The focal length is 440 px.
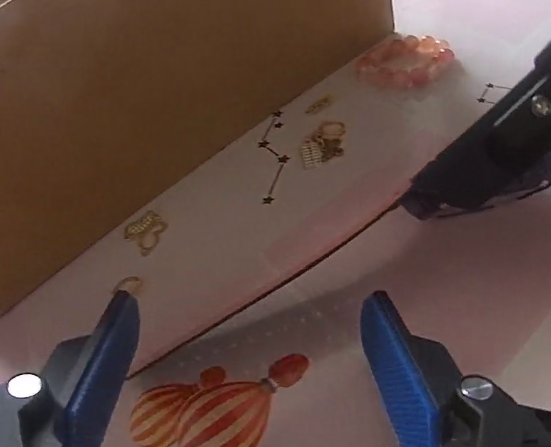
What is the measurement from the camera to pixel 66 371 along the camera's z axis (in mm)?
82

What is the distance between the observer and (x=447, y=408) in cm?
7.7

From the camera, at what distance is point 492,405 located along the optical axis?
0.242 ft

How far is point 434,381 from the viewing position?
0.084 metres

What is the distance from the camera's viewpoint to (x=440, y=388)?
82 millimetres
